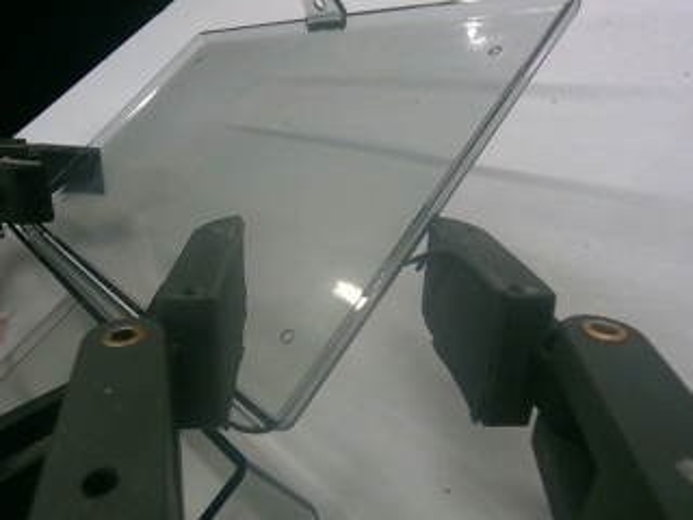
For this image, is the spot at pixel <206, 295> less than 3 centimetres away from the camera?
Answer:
No
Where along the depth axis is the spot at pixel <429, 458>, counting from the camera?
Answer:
I'd estimate 11.3 centimetres.
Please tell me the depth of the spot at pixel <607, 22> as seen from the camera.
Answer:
Maybe 19.5 centimetres.
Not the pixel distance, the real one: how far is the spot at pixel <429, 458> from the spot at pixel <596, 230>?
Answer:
roughly 7.8 centimetres
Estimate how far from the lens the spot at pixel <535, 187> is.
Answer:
It's 15.5 centimetres away.
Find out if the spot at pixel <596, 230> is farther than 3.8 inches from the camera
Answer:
Yes
